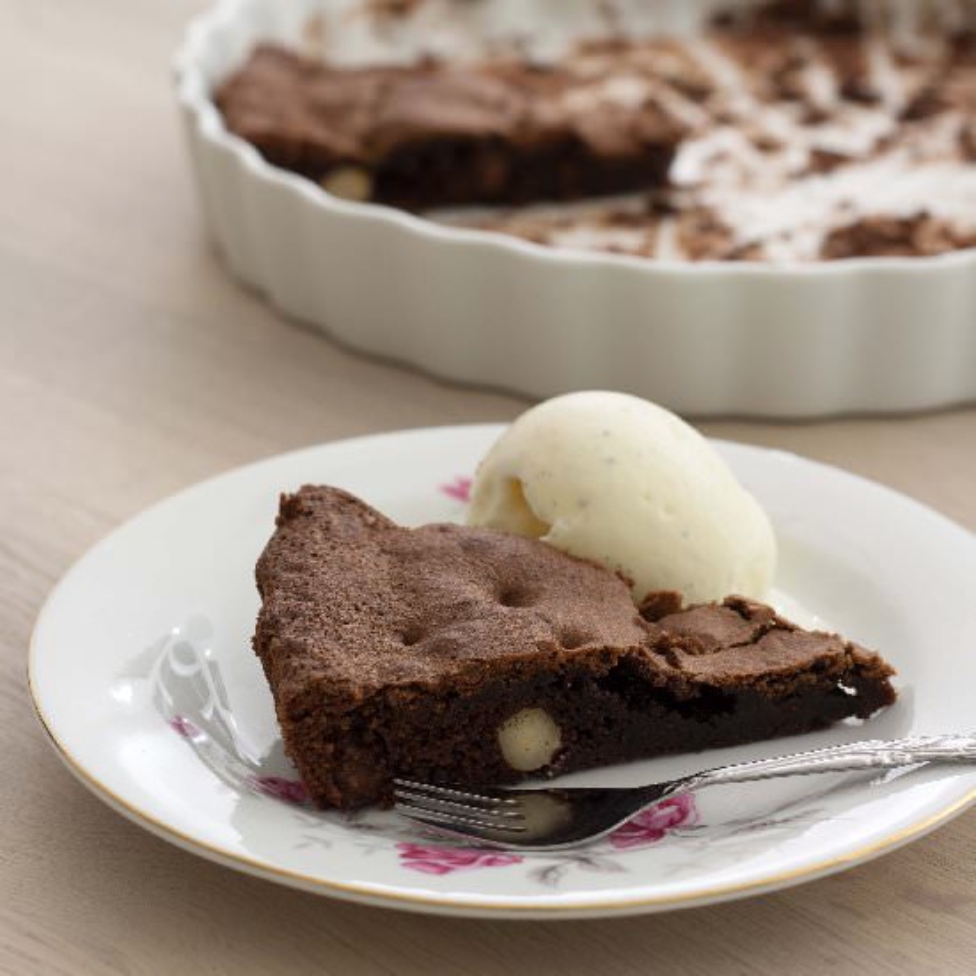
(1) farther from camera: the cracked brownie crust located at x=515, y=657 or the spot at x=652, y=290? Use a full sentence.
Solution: Comparing the spot at x=652, y=290 and the cracked brownie crust located at x=515, y=657, the more distant object is the spot at x=652, y=290.
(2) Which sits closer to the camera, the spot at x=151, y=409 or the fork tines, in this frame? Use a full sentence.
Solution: Comparing the spot at x=151, y=409 with the fork tines, the nearer to the camera is the fork tines.
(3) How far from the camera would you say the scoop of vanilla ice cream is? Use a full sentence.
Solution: In this image, the depth of the scoop of vanilla ice cream is roughly 53.2cm.
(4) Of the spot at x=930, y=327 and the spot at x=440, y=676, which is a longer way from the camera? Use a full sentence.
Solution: Between the spot at x=930, y=327 and the spot at x=440, y=676, the object deeper in the scene is the spot at x=930, y=327.
